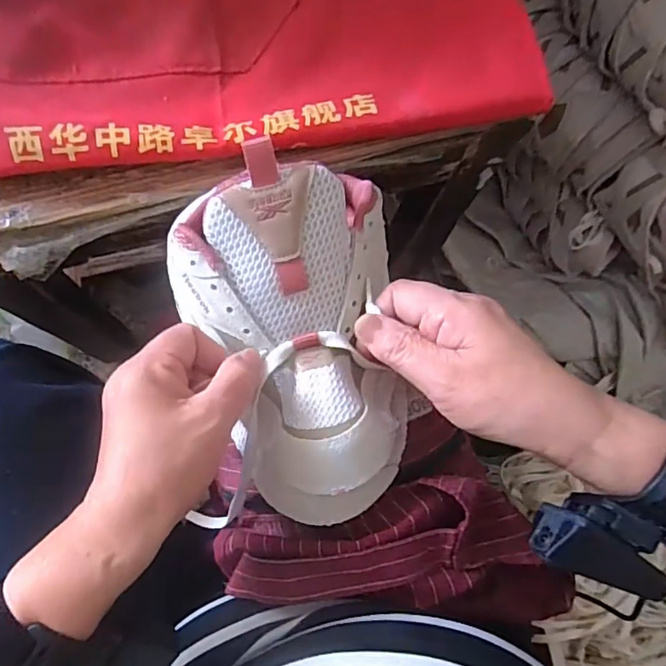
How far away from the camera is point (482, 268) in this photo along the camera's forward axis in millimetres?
784

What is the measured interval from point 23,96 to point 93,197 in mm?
74

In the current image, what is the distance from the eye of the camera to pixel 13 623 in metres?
0.214

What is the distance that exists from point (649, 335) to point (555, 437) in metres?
0.621

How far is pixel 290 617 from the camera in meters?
0.321

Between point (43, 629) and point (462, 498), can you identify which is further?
point (462, 498)

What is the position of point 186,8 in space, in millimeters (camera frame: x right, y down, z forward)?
(-99, -215, 369)

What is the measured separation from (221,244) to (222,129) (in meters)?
0.093

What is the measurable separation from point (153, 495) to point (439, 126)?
28.8 cm

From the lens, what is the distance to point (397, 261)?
0.623 m

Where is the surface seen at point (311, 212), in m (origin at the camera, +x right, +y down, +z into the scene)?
(-0.013, -0.065, 0.299)

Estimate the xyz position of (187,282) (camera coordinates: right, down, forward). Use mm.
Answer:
(-87, -30, 315)

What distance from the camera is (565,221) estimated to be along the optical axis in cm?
76.3

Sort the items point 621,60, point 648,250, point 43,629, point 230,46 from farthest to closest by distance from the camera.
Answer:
1. point 648,250
2. point 621,60
3. point 230,46
4. point 43,629

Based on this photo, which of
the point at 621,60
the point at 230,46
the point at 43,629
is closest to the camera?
the point at 43,629

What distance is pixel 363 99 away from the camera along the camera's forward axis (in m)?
0.362

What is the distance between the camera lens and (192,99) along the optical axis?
362mm

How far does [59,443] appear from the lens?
0.334 meters

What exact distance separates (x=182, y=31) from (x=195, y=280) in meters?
0.179

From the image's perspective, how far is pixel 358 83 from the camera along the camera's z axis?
0.371m

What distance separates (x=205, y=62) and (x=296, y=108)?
0.071 metres

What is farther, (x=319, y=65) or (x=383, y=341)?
(x=319, y=65)
